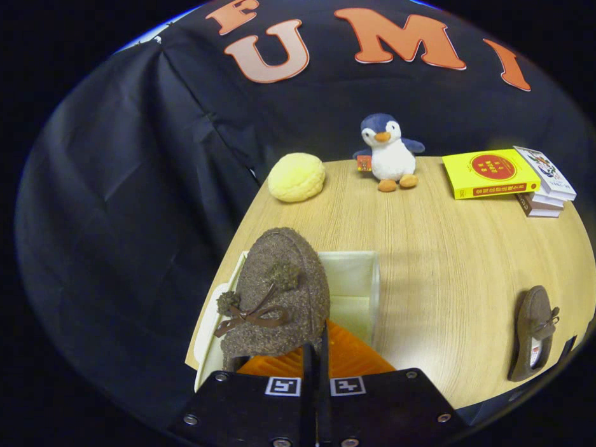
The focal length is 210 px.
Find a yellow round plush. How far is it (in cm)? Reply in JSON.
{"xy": [296, 177], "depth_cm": 51.3}
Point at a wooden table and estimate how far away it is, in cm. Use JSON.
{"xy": [448, 267], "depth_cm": 34.0}
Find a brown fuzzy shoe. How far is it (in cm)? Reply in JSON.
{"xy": [277, 292], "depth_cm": 12.7}
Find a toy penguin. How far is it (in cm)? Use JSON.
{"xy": [390, 152], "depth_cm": 45.5}
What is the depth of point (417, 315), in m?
0.305
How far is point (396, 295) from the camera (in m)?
0.341
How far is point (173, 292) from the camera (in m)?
0.644
